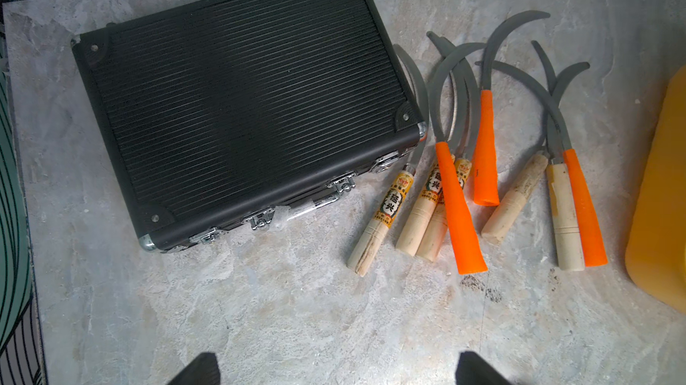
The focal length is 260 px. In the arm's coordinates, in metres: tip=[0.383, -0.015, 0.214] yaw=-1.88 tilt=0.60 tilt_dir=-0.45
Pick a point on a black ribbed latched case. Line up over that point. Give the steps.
Black ribbed latched case: at (250, 95)
Where the gripper would land: (320, 285)
Error right in the picture ≈ -0.070 m
Error up in the picture ≈ 0.179 m
Picture right, in the arm's axes = (cos(yaw), sin(yaw)) = (cos(-1.88), sin(-1.88)) = (-0.304, -0.953)
Picture up, in the arm's axes = (-sin(yaw), cos(yaw)) = (0.953, -0.304)
Move = error right * picture right + error up * picture up = -0.070 * (-0.304, -0.953) + 0.179 * (0.953, -0.304) = (0.192, 0.012) m
Goal = tip + move = (0.383, -0.015) + (0.192, 0.012) = (0.575, -0.003) m
Length of the move = sqrt(0.192^2 + 0.012^2) = 0.192 m
Lined up before the move (within 0.02 m)? 0.192 >= 0.02, so no
